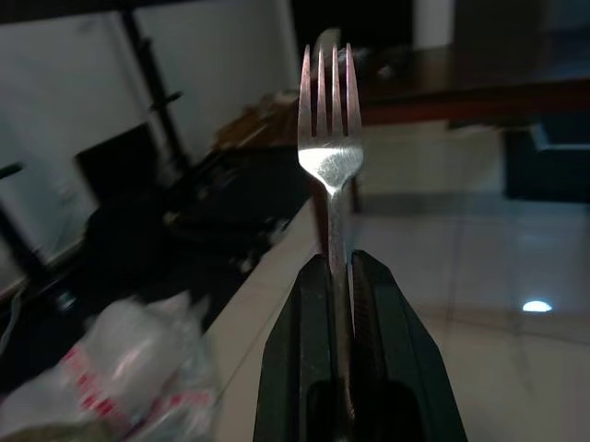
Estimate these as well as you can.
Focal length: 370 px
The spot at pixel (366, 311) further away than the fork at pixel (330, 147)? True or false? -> false
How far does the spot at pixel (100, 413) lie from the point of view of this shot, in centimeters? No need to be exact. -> 82 cm
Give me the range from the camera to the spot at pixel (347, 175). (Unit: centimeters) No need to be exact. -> 12 cm
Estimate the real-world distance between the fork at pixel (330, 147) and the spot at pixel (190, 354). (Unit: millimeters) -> 1024 mm
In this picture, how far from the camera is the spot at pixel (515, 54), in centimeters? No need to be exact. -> 96 cm
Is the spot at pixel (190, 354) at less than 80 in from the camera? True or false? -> true
